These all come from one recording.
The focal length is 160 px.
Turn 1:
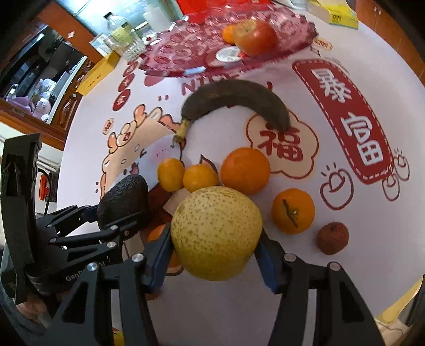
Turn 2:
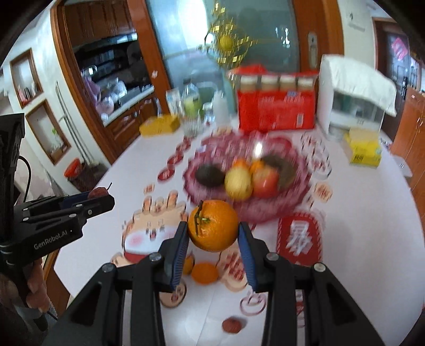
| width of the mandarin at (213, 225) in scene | 3.5 cm. |
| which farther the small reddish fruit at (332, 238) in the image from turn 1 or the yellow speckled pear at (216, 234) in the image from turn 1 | The small reddish fruit. |
